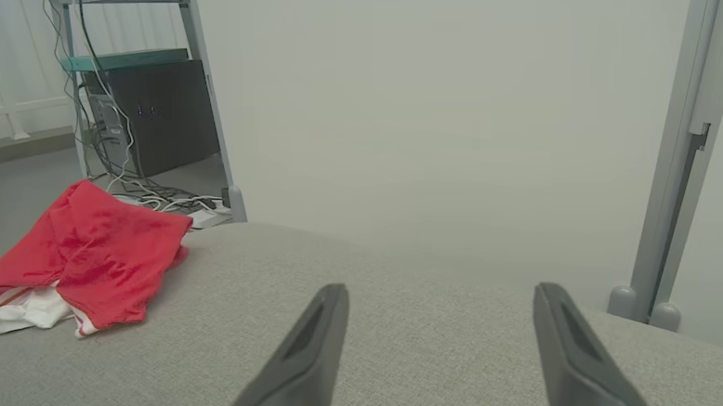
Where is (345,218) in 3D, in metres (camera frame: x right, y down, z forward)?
(-0.035, 0.036, 1.036)

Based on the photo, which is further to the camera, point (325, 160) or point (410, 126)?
point (325, 160)

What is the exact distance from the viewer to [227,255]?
0.574m

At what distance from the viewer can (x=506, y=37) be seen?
0.685m

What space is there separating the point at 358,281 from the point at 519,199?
38.0 centimetres

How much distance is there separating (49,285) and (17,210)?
2.339 meters

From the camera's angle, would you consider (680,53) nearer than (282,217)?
Yes

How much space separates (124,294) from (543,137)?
57.9cm

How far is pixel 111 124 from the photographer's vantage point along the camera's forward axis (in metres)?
2.030

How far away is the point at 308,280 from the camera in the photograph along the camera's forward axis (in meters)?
0.495

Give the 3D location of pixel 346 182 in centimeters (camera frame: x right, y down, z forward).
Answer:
(-3.1, -4.1, 99.9)

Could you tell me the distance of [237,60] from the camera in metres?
1.098

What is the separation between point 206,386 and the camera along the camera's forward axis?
344 millimetres

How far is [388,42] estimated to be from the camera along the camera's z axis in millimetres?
824

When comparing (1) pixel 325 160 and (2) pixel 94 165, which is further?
(2) pixel 94 165

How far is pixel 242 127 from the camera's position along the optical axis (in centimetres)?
116.7

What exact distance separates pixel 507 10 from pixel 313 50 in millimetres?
403

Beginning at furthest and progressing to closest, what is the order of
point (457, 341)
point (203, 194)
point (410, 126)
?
point (203, 194), point (410, 126), point (457, 341)

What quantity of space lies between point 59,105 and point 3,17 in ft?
1.442

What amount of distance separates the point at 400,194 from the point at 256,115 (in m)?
0.410

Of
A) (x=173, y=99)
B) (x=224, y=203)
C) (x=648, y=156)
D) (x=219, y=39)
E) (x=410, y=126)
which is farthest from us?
(x=173, y=99)

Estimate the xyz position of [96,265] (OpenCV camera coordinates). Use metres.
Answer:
(-0.243, 0.059, 0.457)

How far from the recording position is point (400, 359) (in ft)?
1.143
